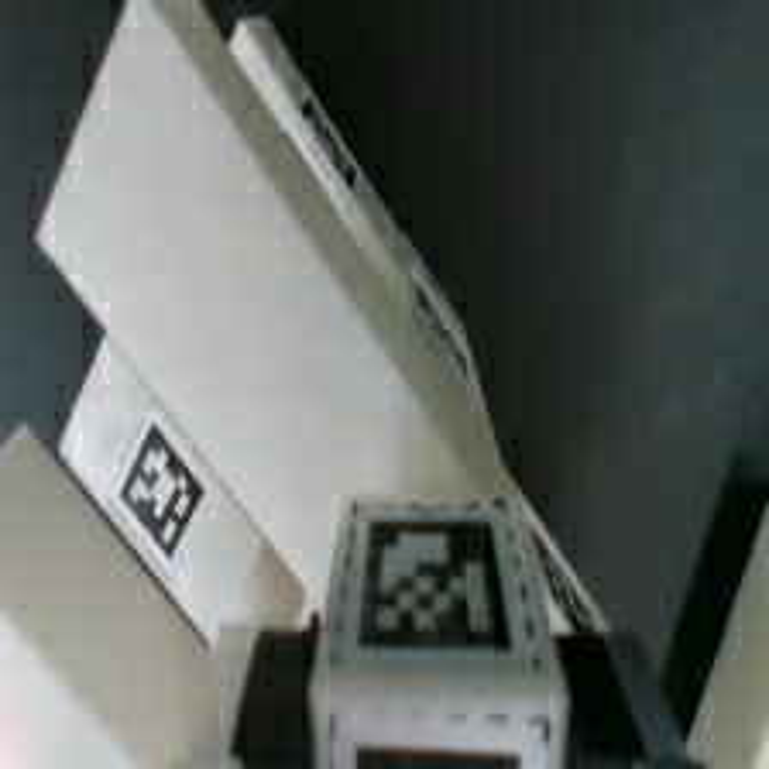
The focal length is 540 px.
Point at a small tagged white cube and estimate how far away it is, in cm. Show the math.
Location: (437, 647)
Opposite edges: (320, 633), (547, 633)
Span in pixels = 547 − 320 = 227 px
Physical span ≈ 2.8 cm
Depth = focal length × physical span / span in pixels = 540 × 2.8 / 227 = 6.7 cm
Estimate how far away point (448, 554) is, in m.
0.076
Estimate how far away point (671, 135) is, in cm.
18.7
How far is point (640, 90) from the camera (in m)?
0.184
